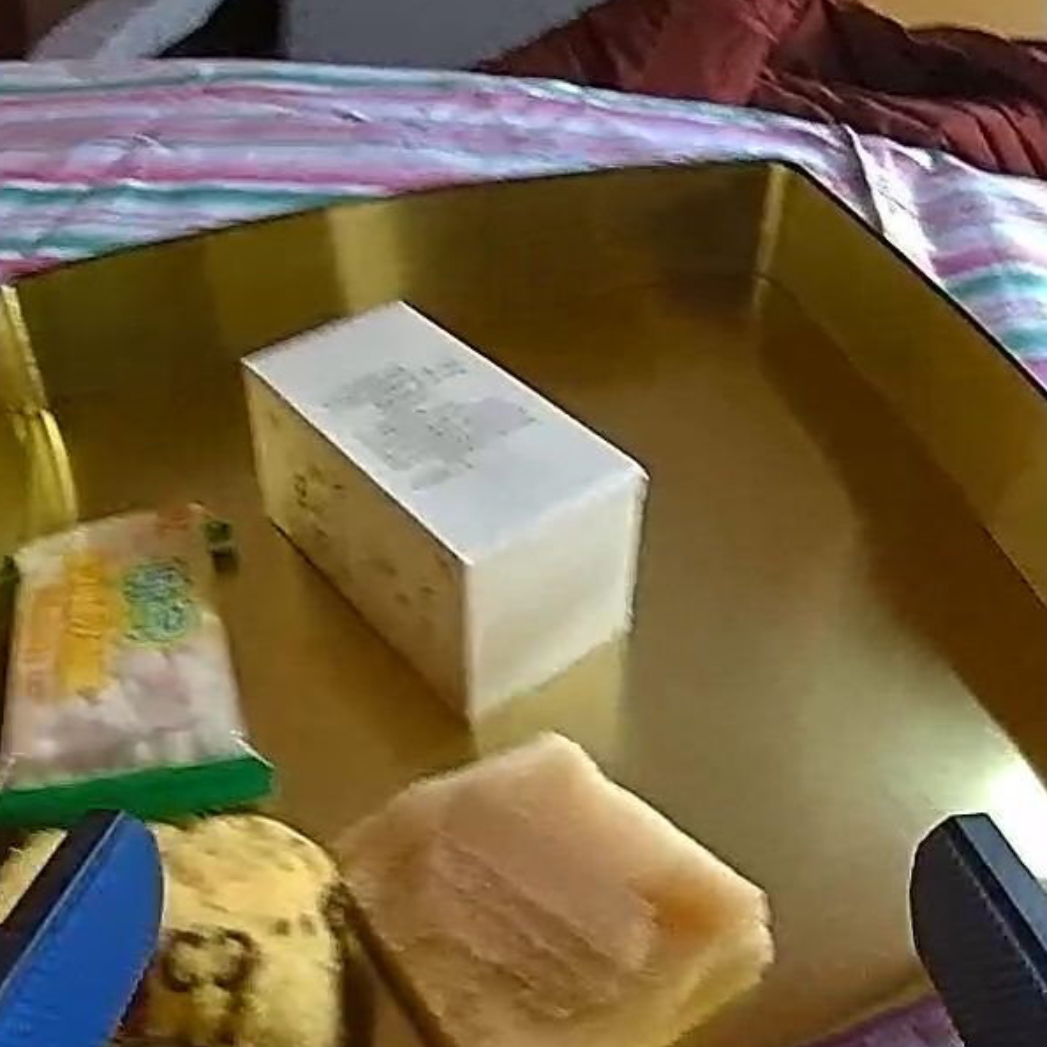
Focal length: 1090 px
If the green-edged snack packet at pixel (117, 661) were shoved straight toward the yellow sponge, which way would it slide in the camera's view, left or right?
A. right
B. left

A

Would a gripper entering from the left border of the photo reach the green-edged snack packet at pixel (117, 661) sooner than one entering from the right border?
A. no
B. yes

B

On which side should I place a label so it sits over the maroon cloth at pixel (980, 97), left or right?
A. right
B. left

A

